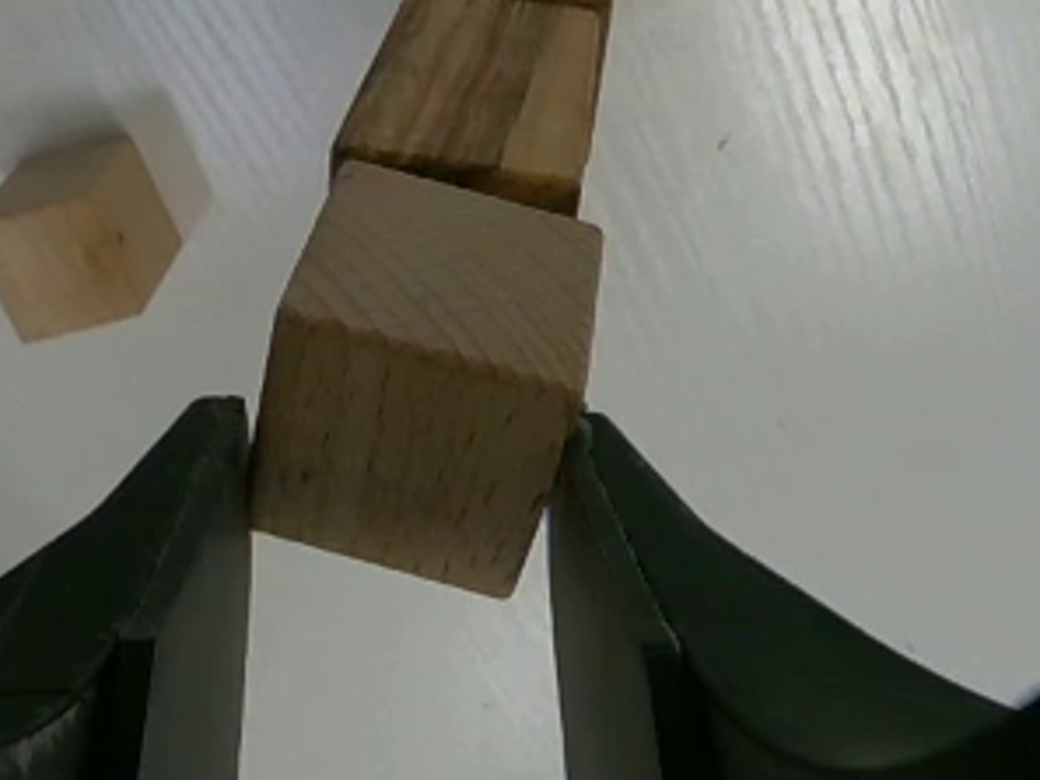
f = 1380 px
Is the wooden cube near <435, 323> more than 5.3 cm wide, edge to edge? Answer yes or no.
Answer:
no
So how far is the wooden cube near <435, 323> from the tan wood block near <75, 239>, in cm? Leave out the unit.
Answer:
16.4
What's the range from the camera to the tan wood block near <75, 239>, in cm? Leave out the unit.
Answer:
27.9
